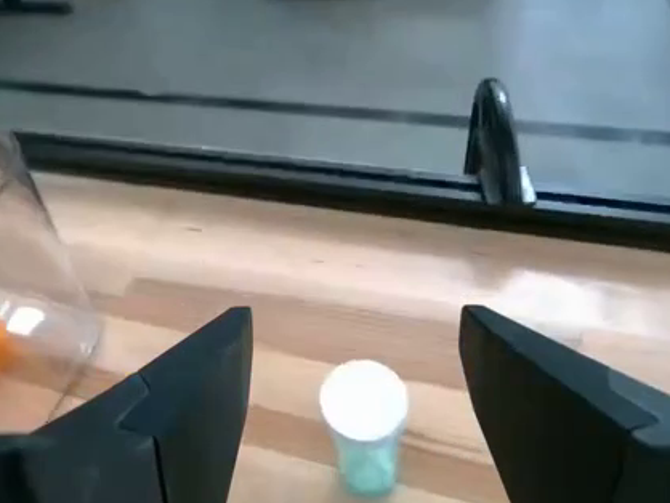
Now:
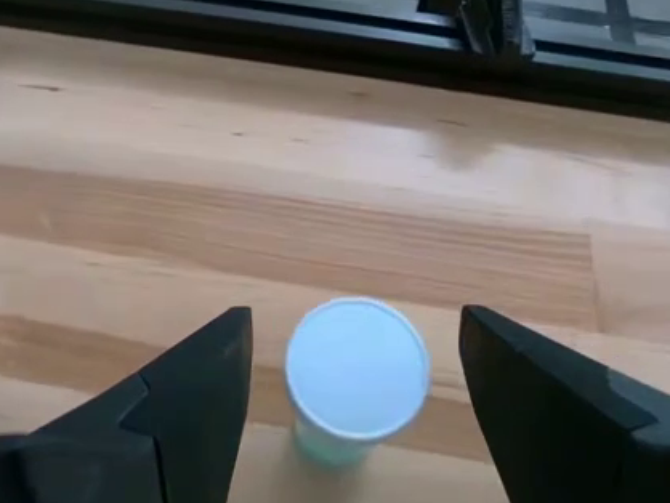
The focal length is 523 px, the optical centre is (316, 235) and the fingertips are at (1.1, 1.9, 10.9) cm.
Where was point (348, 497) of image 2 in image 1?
out of view
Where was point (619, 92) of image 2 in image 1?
[613, 229]
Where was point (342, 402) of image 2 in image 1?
[356, 417]
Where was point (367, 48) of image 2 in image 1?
[410, 200]
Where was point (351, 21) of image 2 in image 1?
[400, 182]
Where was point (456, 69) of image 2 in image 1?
[481, 214]
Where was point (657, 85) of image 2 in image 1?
[641, 224]
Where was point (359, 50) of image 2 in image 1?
[406, 201]
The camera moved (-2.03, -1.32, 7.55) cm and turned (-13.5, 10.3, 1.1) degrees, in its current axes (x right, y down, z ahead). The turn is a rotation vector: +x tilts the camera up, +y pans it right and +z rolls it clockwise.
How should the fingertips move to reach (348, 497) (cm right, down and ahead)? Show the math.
In image 1: out of view, so can't triangulate
Estimated depth ~ 14.4 cm
Right of the camera = (x - centre x) * depth / focal length = (348 - 316) * 14.4 / 523 = 0.9 cm
Down from the camera = (y - centre y) * depth / focal length = (497 - 235) * 14.4 / 523 = 7.2 cm
Offset = (right, down, depth) - fingertips = (0.9, 7.2, 14.4) - (1.1, 1.9, 10.9) = (-0.2, 5.3, 3.5) cm
Between the fingers? no
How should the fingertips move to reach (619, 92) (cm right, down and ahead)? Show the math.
In image 1: (613, 229)
Lens distortion: small
With the camera's turn undone = (613, 229) rotated by (13.5, -10.3, -1.1) degrees = (504, 104)
Parallax in x = 504 - 619 = -115 px
Pixels from centre = 504 - 316 = 188 px
Depth = (focal length * move right - pixels from centre * move ahead) / parallax = (523 * (-2.03) - 188 * 7.55) / (-115) = (-1061.69 - 1419.4) / (-115) = -2481.09 / (-115) = 21.6 cm
Right of the camera = (x - centre x) * depth / focal length = (619 - 316) * 21.6 / 523 = 12.5 cm
Down from the camera = (y - centre y) * depth / focal length = (92 - 235) * 21.6 / 523 = -5.9 cm
Offset = (right, down, depth) - fingertips = (12.5, -5.9, 21.6) - (1.1, 1.9, 10.9) = (11.4, -7.8, 10.7) cm
Between the fingers? no
